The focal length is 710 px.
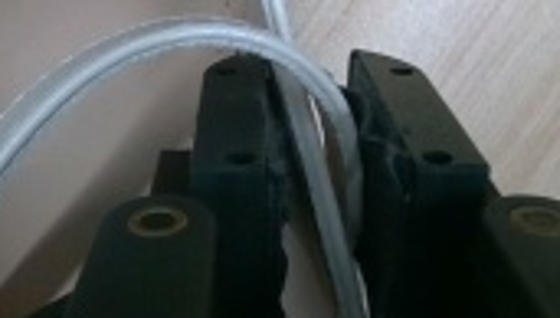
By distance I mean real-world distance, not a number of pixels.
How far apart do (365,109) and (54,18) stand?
0.208 feet

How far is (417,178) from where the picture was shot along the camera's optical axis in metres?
0.082

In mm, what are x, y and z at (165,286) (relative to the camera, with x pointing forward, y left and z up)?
(67, 11, -12)

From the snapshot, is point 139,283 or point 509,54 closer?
point 139,283

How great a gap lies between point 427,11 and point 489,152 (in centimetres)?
3.3

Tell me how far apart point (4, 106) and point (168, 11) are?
0.036m

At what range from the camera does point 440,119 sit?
0.301ft

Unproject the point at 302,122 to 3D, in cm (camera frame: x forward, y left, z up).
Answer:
(10.4, -0.3, 0.5)

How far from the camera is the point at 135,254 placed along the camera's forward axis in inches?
2.83

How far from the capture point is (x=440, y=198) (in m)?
0.083

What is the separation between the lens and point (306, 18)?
13.7 cm

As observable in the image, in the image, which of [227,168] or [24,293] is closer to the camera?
[227,168]

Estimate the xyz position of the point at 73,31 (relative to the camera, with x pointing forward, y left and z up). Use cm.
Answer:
(13.1, 3.8, 2.4)

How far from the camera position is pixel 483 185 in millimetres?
83

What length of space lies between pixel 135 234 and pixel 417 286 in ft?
0.115

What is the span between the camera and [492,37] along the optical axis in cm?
14.4

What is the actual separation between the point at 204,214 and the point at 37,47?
0.069m

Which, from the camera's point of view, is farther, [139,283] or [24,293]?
[24,293]

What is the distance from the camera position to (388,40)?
14.1cm

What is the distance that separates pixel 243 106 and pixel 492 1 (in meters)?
0.070

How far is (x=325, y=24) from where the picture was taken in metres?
0.138
